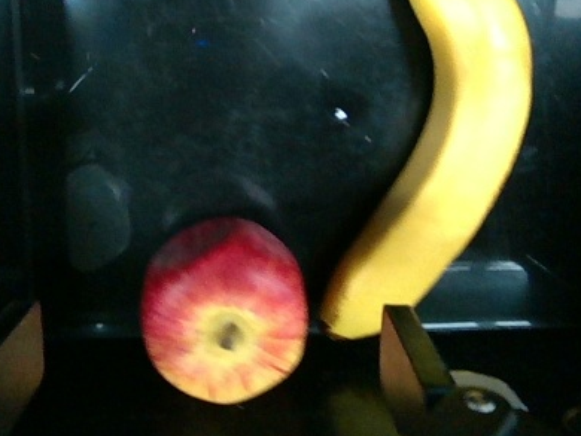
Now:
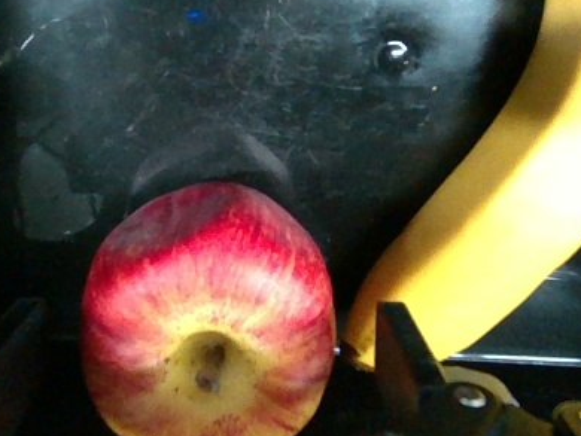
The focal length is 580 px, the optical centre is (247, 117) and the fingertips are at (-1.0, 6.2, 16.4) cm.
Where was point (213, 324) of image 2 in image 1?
[228, 308]
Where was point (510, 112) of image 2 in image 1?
[416, 155]
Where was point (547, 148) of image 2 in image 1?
[437, 180]
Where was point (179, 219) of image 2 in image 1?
[201, 244]
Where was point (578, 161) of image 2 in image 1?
[457, 187]
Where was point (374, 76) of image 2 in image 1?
[326, 134]
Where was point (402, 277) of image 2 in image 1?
[353, 270]
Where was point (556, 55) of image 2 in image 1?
[441, 117]
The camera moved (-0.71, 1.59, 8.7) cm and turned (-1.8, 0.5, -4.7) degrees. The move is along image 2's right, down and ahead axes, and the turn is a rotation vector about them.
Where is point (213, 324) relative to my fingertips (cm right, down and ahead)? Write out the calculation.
Same point in image 1: (228, 308)
Lens distortion: small
Corrected for the turn = (228, 308) rotated by (1.8, -0.5, 4.7) degrees = (208, 286)
Parallax in y = 286 − 324 = -38 px
Pixels from centre = 286 − 117 = 169 px
Depth = (focal length × move down − pixels from centre × move ahead) / parallax = (580 × 1.59 − 169 × 8.7) / (-38) = (922.2 − 1470.3) / (-38) = -548.1 / (-38) = 14.4 cm
Right of the camera = (x − centre x) × depth / focal length = (213 − 247) × 14.4 / 580 = -0.8 cm
Down from the camera = (y − centre y) × depth / focal length = (324 − 117) × 14.4 / 580 = 5.1 cm
From the fingertips = (right, down, depth) − fingertips = (-0.8, 5.1, 14.4) − (-1.0, 6.2, 16.4) = (0.2, -1.1, -2.0) cm
Would closing now pinch that exact spot? maybe
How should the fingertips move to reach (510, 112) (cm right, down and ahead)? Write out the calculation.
Same point in image 1: (416, 155)
Lens distortion: small
Corrected for the turn = (416, 155) rotated by (1.8, -0.5, 4.7) degrees = (407, 150)
Parallax in x = 407 − 510 = -103 px
Pixels from centre = 407 − 247 = 160 px
Depth = (focal length × move right − pixels from centre × move ahead) / parallax = (580 × (-0.71) − 160 × 8.7) / (-103) = (-411.8 − 1392) / (-103) = -1803.8 / (-103) = 17.5 cm
Right of the camera = (x − centre x) × depth / focal length = (510 − 247) × 17.5 / 580 = 7.9 cm
Down from the camera = (y − centre y) × depth / focal length = (112 − 117) × 17.5 / 580 = -0.2 cm
From the fingertips = (right, down, depth) − fingertips = (7.9, -0.2, 17.5) − (-1.0, 6.2, 16.4) = (8.9, -6.4, 1.1) cm
Would closing now pinch that exact spot? no
